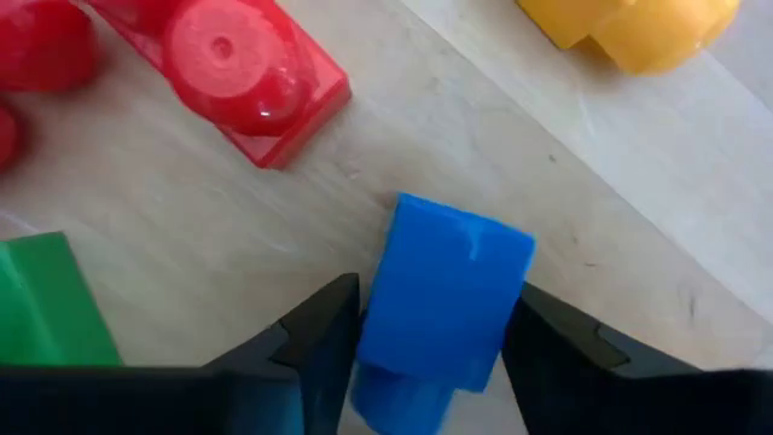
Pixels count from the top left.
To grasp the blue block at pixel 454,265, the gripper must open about 3 cm.
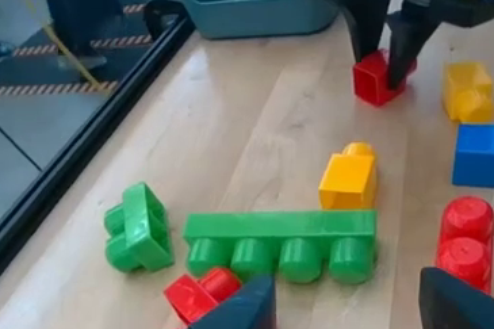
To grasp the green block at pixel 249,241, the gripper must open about 4 cm.
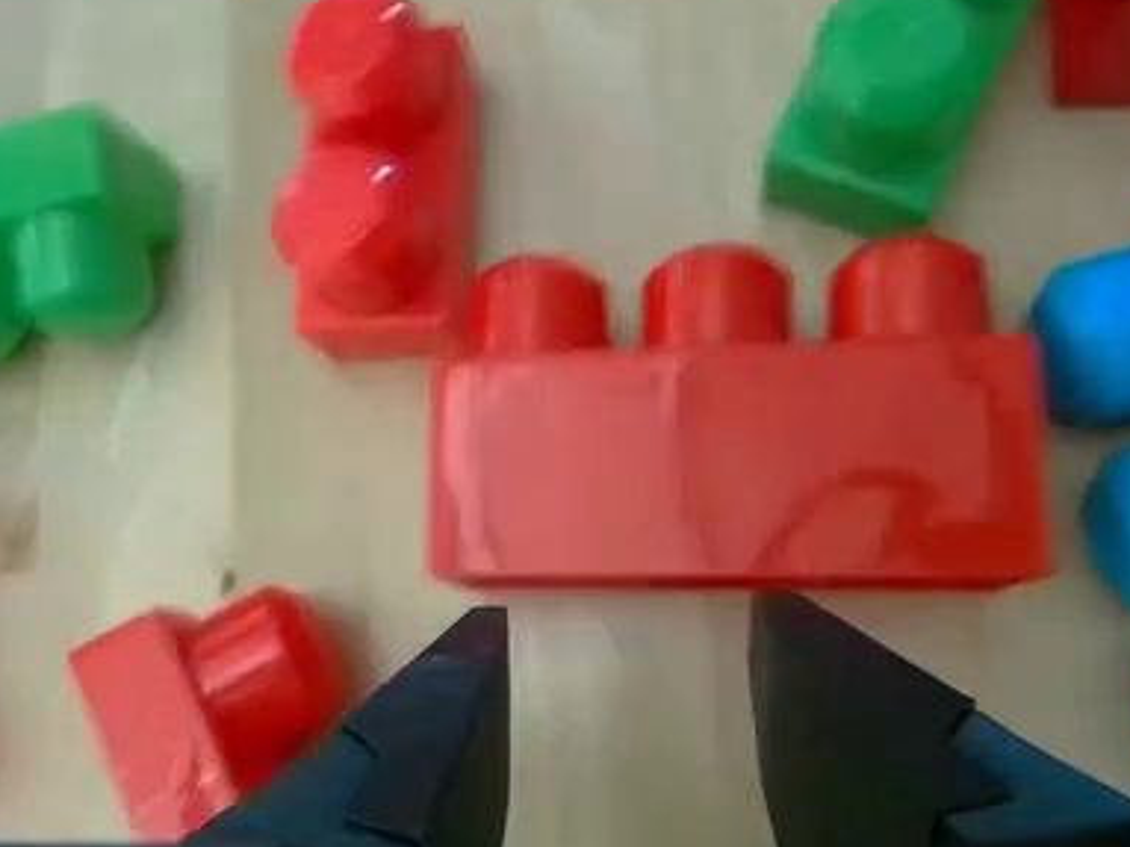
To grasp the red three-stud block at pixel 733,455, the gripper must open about 6 cm.
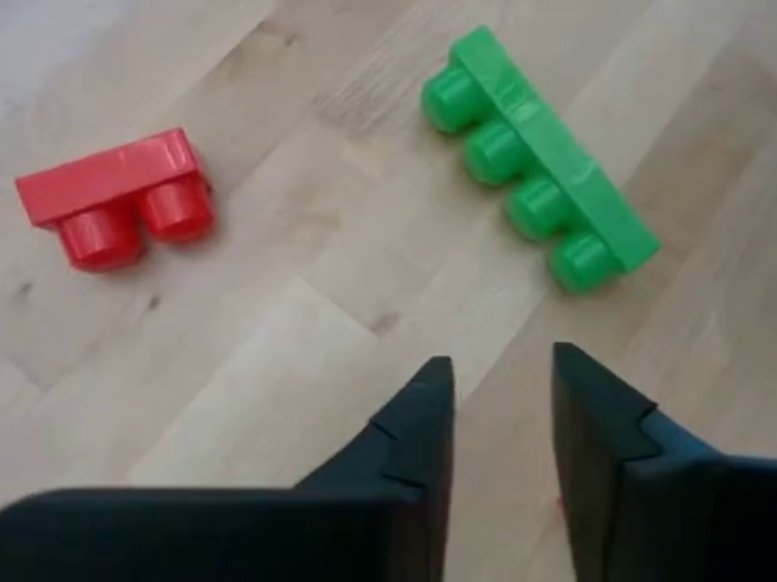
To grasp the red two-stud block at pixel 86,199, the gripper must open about 4 cm.
